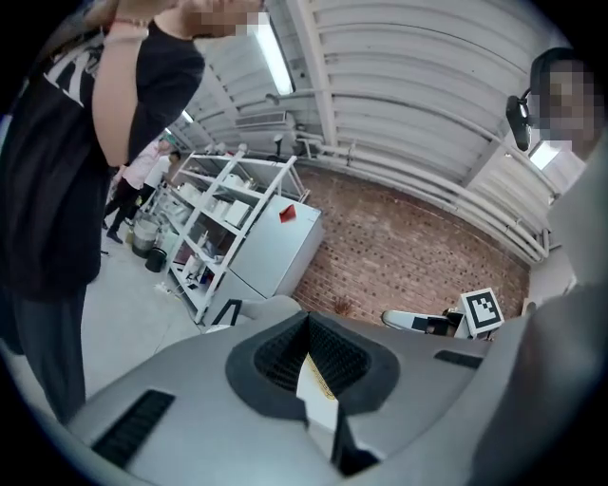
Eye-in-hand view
From where the picture was taken, the spot at pixel 409,246 is about 1.52 m away.
The real-world distance between the spot at pixel 424,300 and the spot at pixel 426,276 is approximately 0.27 m.
Along the camera's viewing axis, the spot at pixel 294,269 is 1.27 m out.
The z-distance from the camera to the spot at pixel 267,243 is 1.25 m.
The depth of the spot at pixel 426,276 is 1.37 m.
